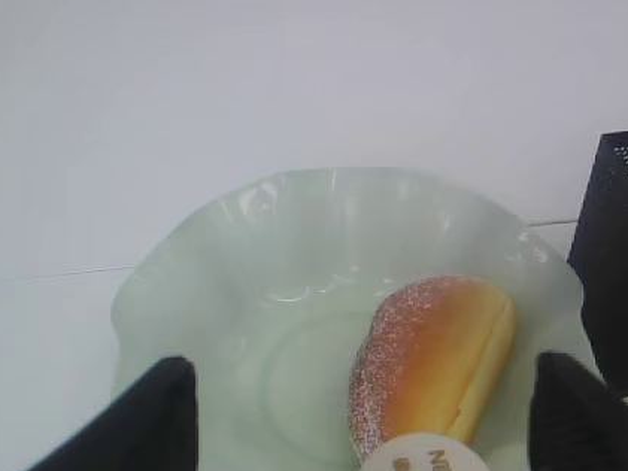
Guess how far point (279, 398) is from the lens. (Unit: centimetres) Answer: Looks like 36.7 cm.
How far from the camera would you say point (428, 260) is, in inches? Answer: I'd estimate 15.8 in.
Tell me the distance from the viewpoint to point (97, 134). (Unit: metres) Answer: 0.539 m.
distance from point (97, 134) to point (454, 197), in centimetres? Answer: About 27.7 cm, straight-line.
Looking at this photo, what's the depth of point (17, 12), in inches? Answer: Its depth is about 26.8 in.
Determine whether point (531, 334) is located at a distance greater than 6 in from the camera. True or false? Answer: True
